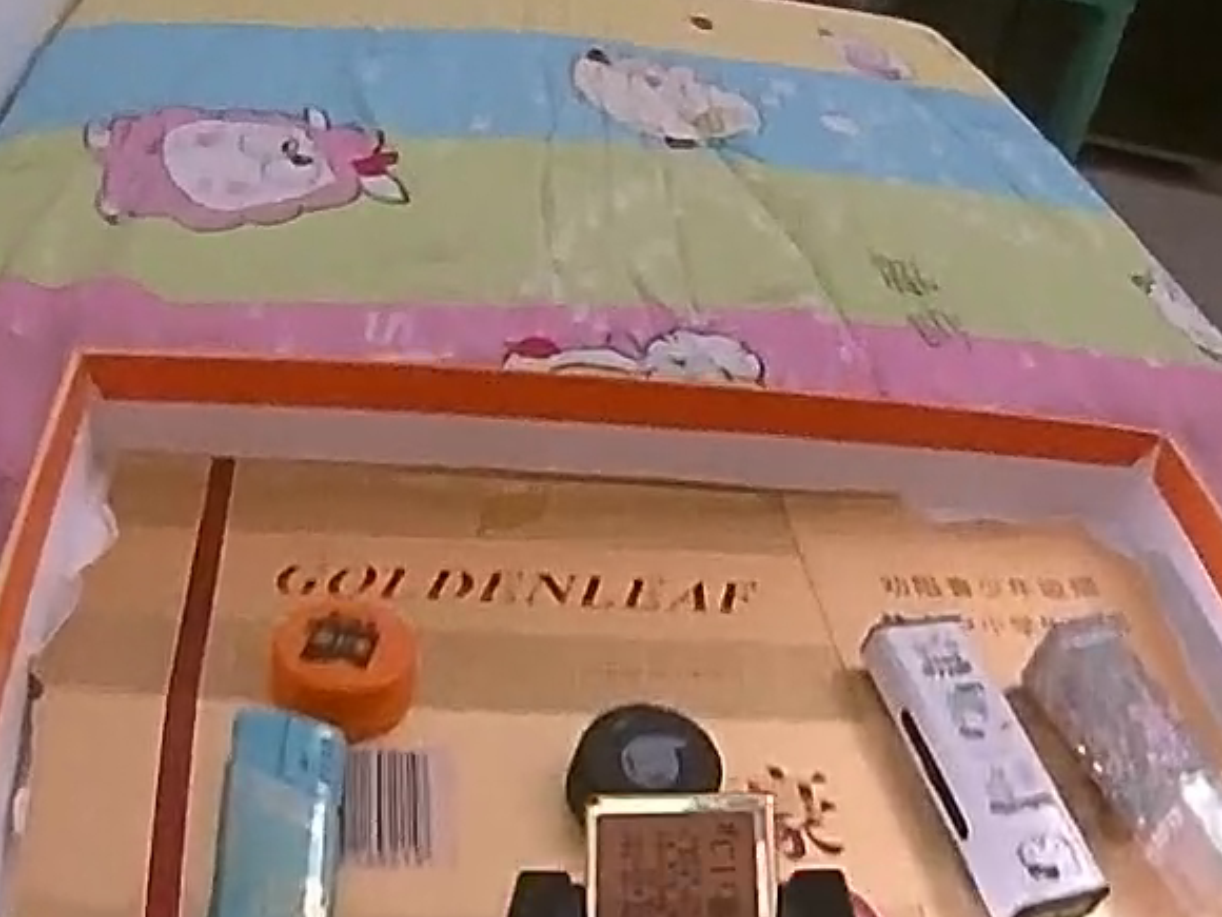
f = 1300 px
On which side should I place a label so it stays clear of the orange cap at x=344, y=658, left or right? Right.
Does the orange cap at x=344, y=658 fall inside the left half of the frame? Yes.
